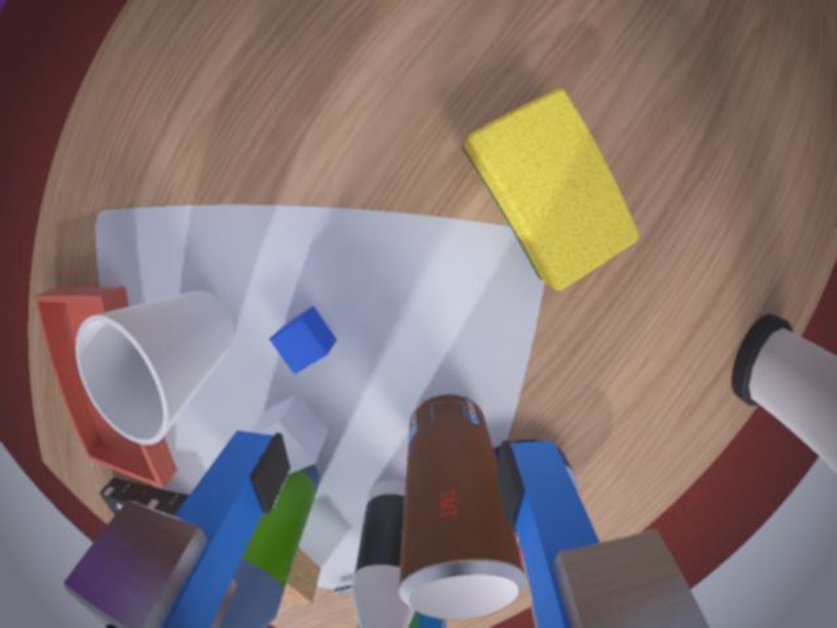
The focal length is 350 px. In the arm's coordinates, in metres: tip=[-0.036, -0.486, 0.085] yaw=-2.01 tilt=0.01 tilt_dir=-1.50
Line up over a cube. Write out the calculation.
Cube: pixel (304, 340)
Going straight down, the gripper lands at: (407, 324)
Gap right in the image ≈ -0.057 m
Gap up in the image ≈ -0.001 m
Image right, in the arm's axes = (cos(yaw), sin(yaw)) = (cos(-2.01), sin(-2.01)) = (-0.425, -0.905)
Image up, in the arm's axes = (-sin(yaw), cos(yaw)) = (0.905, -0.425)
Move = gap right × image right + gap up × image up = -0.057 × (-0.425, -0.905) + (-0.001) × (0.905, -0.425) = (0.023, 0.052) m
Goal = tip + move = (-0.036, -0.486) + (0.023, 0.052) = (-0.013, -0.434) m
Distance to move = √(0.023² + 0.052²) = 0.057 m
Lined up to begin with (within 0.02 m)? 0.057 ≥ 0.02, so no
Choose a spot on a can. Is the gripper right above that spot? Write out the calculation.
Can: pixel (455, 516)
Going straight down, the gripper lands at: (407, 324)
Gap right in the image ≈ 0.024 m
Gap up in the image ≈ -0.047 m
Image right, in the arm's axes = (cos(yaw), sin(yaw)) = (cos(-2.01), sin(-2.01)) = (-0.425, -0.905)
Image up, in the arm's axes = (-sin(yaw), cos(yaw)) = (0.905, -0.425)
Move = gap right × image right + gap up × image up = 0.024 × (-0.425, -0.905) + (-0.047) × (0.905, -0.425) = (-0.053, -0.002) m
Goal = tip + move = (-0.036, -0.486) + (-0.053, -0.002) = (-0.089, -0.488) m
Distance to move = √((-0.053)² + (-0.002)²) = 0.053 m
Lined up (within 0.02 m)? 0.053 ≥ 0.02, so no
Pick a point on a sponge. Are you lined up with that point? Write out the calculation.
Sponge: pixel (552, 189)
Going straight down, the gripper lands at: (407, 324)
Gap right in the image ≈ 0.075 m
Gap up in the image ≈ 0.083 m
Image right, in the arm's axes = (cos(yaw), sin(yaw)) = (cos(-2.01), sin(-2.01)) = (-0.425, -0.905)
Image up, in the arm's axes = (-sin(yaw), cos(yaw)) = (0.905, -0.425)
Move = gap right × image right + gap up × image up = 0.075 × (-0.425, -0.905) + 0.083 × (0.905, -0.425) = (0.043, -0.103) m
Goal = tip + move = (-0.036, -0.486) + (0.043, -0.103) = (0.007, -0.589) m
Distance to move = √(0.043² + (-0.103)²) = 0.112 m
Lined up (within 0.02 m)? 0.112 ≥ 0.02, so no
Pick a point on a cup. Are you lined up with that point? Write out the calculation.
Cup: pixel (169, 349)
Going straight down, the gripper lands at: (407, 324)
Gap right in the image ≈ -0.114 m
Gap up in the image ≈ 0.010 m, after correcting for the viewing angle (in raw pixels, the point is below the landing spot)
Image right, in the arm's axes = (cos(yaw), sin(yaw)) = (cos(-2.01), sin(-2.01)) = (-0.425, -0.905)
Image up, in the arm's axes = (-sin(yaw), cos(yaw)) = (0.905, -0.425)
Move = gap right × image right + gap up × image up = -0.114 × (-0.425, -0.905) + 0.010 × (0.905, -0.425) = (0.058, 0.099) m
Goal = tip + move = (-0.036, -0.486) + (0.058, 0.099) = (0.022, -0.387) m
Distance to move = √(0.058² + 0.099²) = 0.115 m
Lined up (within 0.02 m)? 0.115 ≥ 0.02, so no
